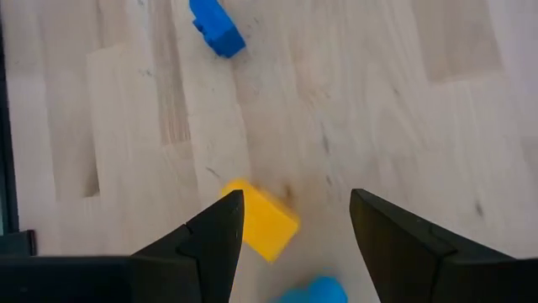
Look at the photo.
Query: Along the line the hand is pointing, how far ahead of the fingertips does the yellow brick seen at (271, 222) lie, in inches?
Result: Measured along the approach axis, the fingertips are short of the yellow brick seen at (271, 222) by 2.1 inches.
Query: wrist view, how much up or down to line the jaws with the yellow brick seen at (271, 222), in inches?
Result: In the tool frame, the up-or-down offset from the tool line to the yellow brick seen at (271, 222) is 1.9 inches down.
